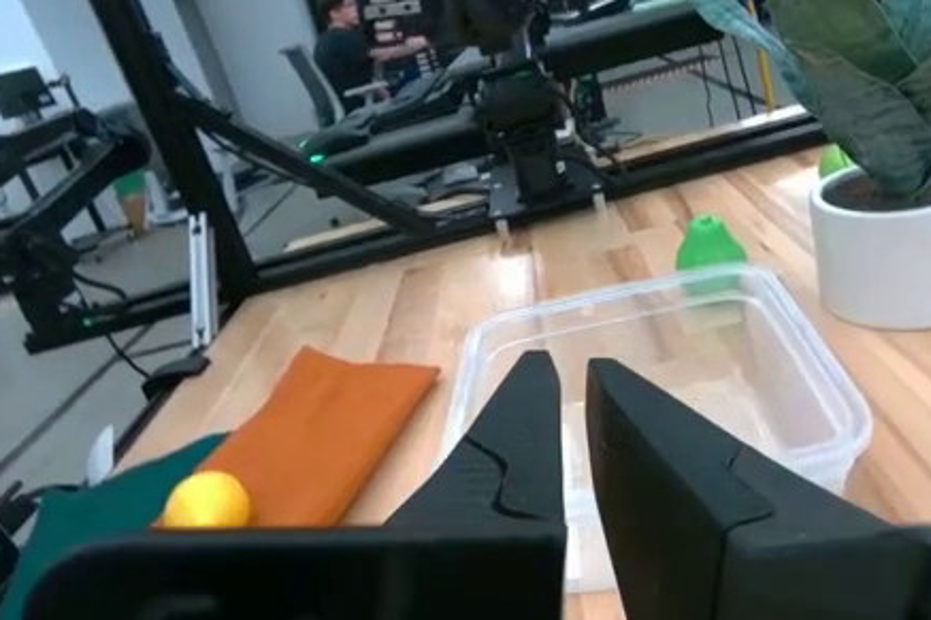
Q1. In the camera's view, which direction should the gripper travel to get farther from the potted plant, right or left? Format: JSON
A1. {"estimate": "left"}

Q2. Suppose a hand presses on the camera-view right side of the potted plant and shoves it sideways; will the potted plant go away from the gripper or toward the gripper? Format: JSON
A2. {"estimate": "toward the gripper"}

